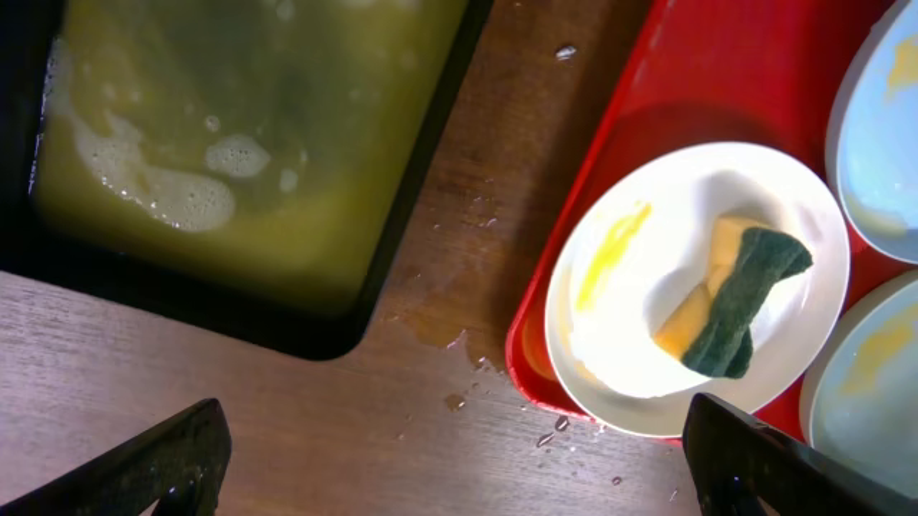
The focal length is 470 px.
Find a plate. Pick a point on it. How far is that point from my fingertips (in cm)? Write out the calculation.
Where the fingertips would meet: at (456, 424), depth ≈ 9.5 cm
Plate: at (727, 178), depth ≈ 27.1 cm
Ahead = object depth − fingertip depth = 27.1 − 9.5 = 17.6 cm
Right of the fingertips ≈ 15.7 cm
Down from the fingertips ≈ -8.1 cm
Straight-line distance = √(ahead² + right² + down²) = √(17.6² + 15.7² + (-8.1)²) = 24.9 cm
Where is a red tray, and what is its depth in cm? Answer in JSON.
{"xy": [737, 63], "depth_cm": 25.3}
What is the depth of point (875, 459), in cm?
35.4
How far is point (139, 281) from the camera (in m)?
0.238
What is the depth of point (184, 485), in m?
0.079
